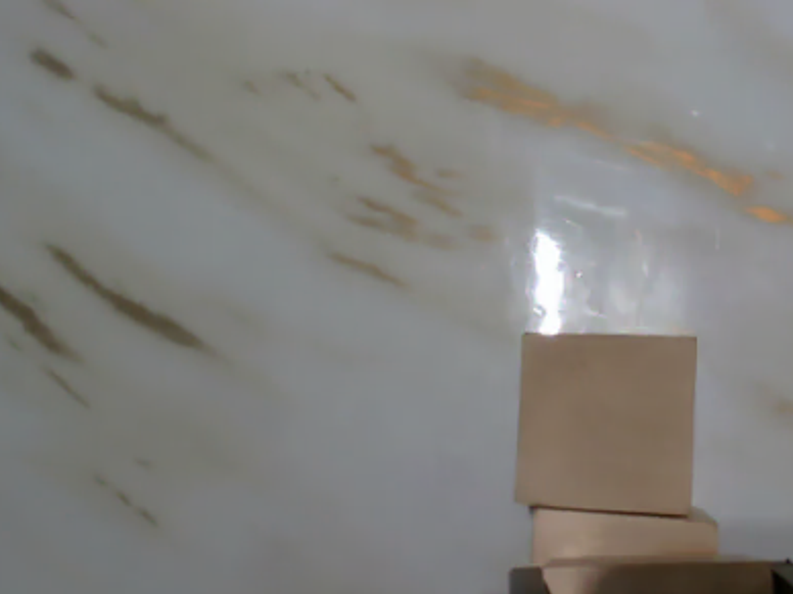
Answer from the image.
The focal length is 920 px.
Q: What's the minimum gripper opening that fits around the block at (603,435), in centimeters?
A: 5 centimetres
